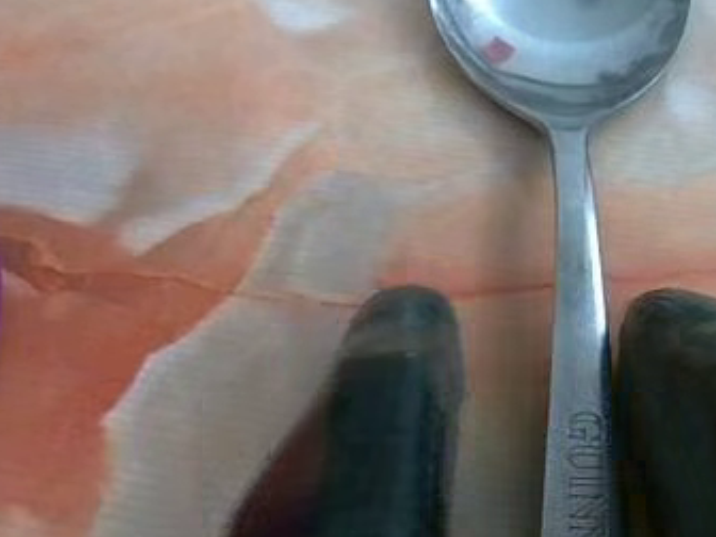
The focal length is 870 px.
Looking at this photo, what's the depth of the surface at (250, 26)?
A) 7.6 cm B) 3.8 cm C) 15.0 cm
C
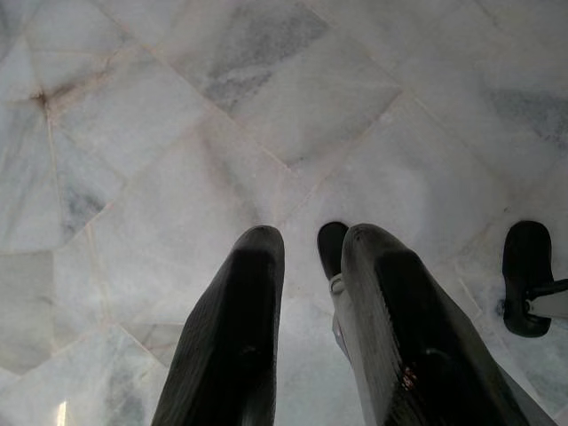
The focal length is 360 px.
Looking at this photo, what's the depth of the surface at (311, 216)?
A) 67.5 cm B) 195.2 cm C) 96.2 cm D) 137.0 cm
A
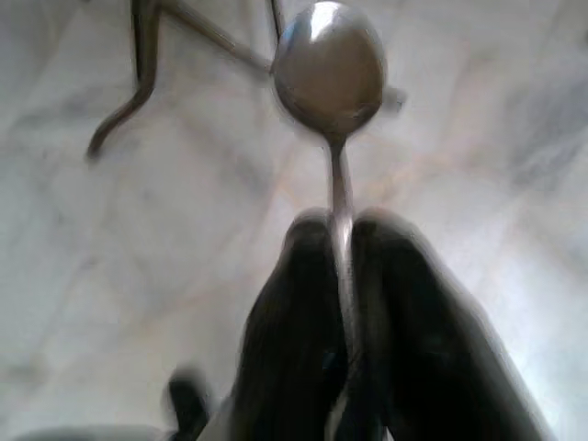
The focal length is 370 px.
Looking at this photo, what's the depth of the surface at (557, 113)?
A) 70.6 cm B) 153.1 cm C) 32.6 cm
A
